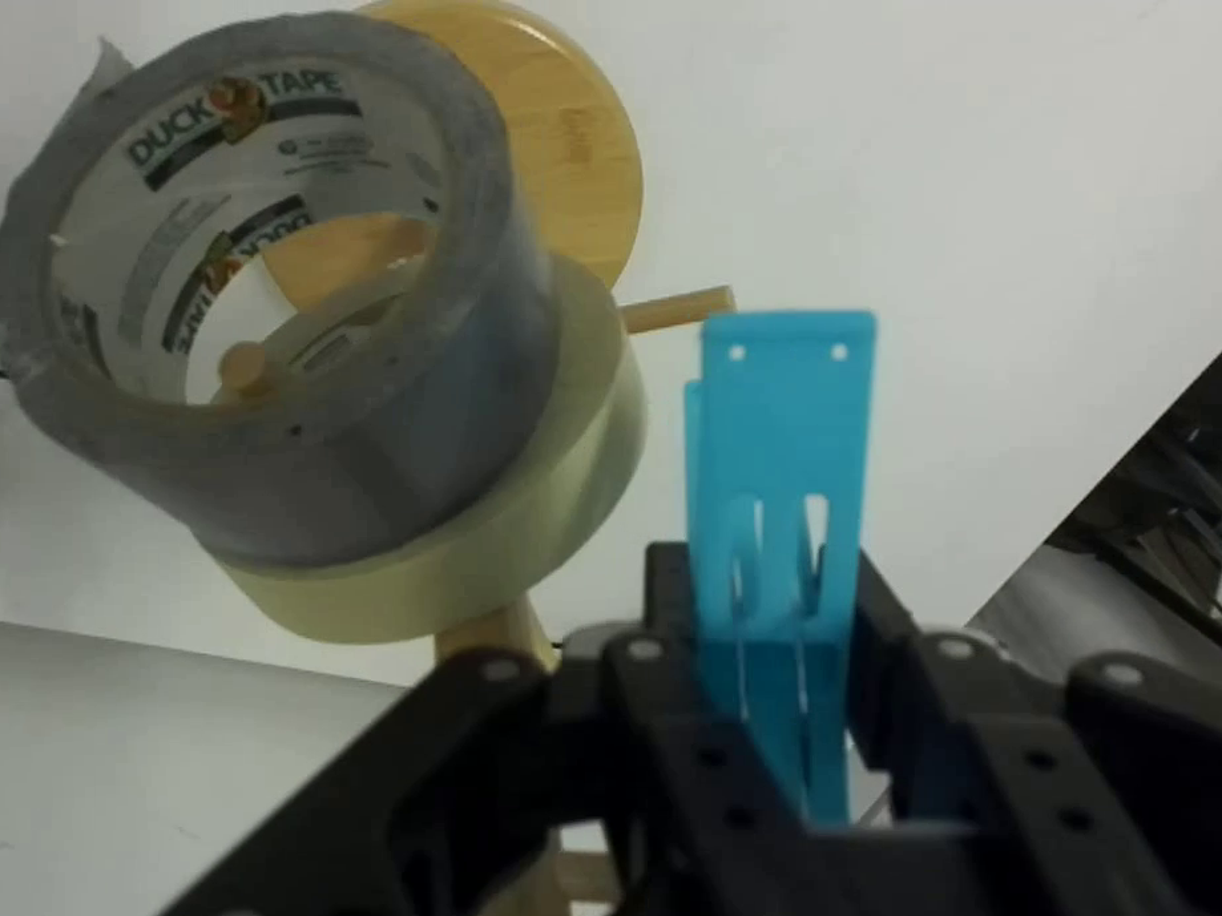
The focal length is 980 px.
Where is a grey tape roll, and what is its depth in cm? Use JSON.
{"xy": [311, 117], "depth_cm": 18.5}
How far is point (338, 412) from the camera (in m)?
0.15
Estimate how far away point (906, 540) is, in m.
0.58
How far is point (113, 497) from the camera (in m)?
0.49
